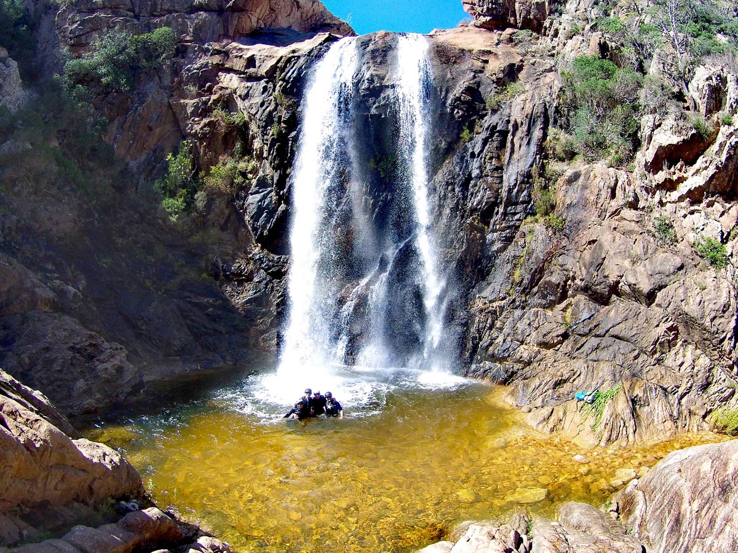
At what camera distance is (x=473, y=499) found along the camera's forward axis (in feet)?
31.9

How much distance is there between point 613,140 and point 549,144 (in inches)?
85.2

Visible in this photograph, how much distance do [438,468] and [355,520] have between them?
8.32ft

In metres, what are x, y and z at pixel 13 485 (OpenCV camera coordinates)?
(-4.21, 2.47, 6.34)

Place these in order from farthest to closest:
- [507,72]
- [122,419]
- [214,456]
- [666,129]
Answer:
[507,72] → [666,129] → [122,419] → [214,456]

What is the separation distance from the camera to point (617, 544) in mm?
7422

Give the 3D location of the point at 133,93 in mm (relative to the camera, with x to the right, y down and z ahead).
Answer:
(-11111, -8649, 25219)

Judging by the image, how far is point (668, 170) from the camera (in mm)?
16875

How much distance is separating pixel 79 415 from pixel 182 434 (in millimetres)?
3249

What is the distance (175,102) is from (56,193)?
791cm

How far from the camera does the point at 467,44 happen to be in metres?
24.7

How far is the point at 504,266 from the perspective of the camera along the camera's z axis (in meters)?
18.8

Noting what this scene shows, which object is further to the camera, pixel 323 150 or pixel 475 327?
pixel 323 150

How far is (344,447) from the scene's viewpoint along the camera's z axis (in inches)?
472

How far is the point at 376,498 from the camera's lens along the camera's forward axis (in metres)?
9.83

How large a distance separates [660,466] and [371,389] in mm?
8756

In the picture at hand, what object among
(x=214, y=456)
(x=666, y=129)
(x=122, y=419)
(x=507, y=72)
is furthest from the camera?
(x=507, y=72)

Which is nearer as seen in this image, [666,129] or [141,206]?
[666,129]

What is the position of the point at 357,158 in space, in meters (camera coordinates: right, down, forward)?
(-0.48, -5.03, 22.73)

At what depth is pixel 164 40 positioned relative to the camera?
85.3 feet

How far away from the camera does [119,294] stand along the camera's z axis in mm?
19375

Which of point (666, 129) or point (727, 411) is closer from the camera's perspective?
point (727, 411)

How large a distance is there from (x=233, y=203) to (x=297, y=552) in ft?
58.9
